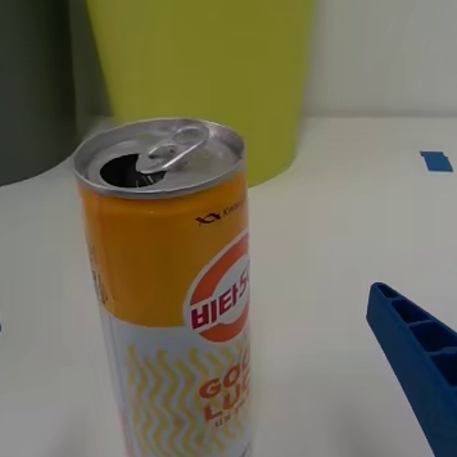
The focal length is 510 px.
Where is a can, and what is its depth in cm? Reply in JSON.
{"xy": [167, 226], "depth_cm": 12.9}
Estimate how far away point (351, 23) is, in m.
0.481
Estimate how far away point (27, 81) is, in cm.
40.9
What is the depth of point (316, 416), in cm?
21.1
